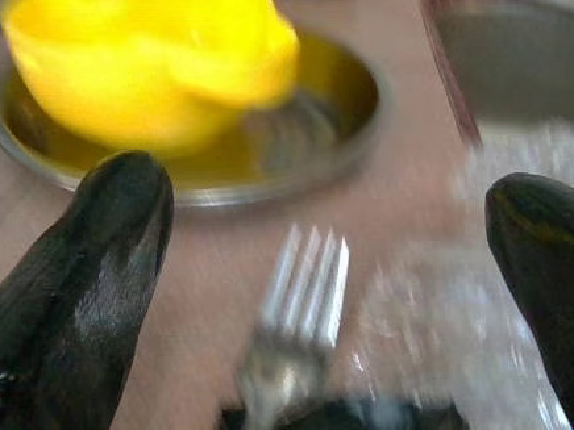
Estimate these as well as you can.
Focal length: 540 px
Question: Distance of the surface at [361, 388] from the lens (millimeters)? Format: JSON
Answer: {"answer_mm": 144}

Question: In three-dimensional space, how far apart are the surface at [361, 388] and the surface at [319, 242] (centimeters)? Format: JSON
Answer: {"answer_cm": 6.3}

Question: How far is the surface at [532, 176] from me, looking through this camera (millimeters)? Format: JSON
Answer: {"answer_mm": 98}

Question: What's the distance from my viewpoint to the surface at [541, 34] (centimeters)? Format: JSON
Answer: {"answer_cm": 46.4}

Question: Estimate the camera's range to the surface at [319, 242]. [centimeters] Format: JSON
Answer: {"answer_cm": 19.5}

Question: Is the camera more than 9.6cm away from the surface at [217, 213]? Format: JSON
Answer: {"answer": true}

